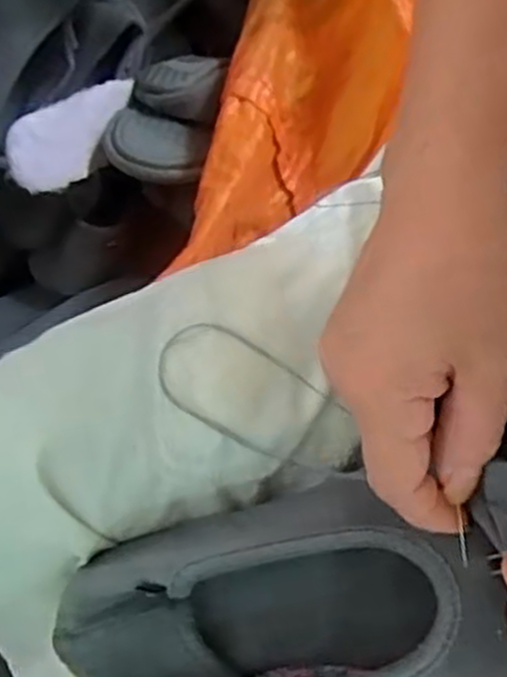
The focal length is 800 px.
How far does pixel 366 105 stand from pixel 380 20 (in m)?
0.09

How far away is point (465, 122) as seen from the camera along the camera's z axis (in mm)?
293

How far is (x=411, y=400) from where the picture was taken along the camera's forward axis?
0.914ft

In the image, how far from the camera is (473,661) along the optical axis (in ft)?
1.03

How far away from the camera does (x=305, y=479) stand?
38.2 centimetres

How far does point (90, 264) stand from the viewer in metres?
0.74

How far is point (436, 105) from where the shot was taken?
0.30m

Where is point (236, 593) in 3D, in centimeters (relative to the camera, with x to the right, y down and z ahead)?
(-0.7, 11.1, 35.5)

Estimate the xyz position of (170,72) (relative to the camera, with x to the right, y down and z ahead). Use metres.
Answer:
(-0.078, -0.251, 0.742)

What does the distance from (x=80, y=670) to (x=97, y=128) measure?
48.0 cm

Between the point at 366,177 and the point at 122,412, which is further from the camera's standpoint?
the point at 366,177

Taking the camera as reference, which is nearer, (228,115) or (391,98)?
(228,115)

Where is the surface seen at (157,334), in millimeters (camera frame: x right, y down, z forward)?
(-45, -2, 376)

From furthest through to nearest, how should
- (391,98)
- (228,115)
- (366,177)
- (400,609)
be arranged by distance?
1. (391,98)
2. (228,115)
3. (366,177)
4. (400,609)

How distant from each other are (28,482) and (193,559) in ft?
0.26

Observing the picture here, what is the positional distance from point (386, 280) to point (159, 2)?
2.289ft

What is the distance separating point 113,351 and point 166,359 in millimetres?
28

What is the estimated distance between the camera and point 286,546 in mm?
333

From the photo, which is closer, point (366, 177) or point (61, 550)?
point (61, 550)

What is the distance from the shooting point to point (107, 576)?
13.88 inches

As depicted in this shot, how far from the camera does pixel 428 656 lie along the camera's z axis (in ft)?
1.03

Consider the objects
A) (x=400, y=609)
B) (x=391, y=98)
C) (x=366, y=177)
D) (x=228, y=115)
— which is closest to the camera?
(x=400, y=609)

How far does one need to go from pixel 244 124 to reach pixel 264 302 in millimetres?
352
